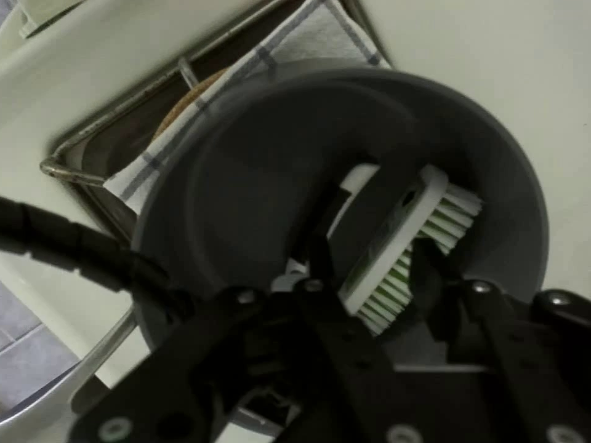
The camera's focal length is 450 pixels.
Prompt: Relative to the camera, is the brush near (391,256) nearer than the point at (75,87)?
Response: Yes

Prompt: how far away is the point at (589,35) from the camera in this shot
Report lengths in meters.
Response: About 0.302 meters

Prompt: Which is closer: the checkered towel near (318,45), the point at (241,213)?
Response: The checkered towel near (318,45)

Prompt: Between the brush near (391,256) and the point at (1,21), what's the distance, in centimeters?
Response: About 116.6 centimeters

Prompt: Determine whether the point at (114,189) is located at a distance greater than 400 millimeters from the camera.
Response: No

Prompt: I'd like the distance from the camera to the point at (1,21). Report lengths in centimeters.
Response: About 101.9 centimeters

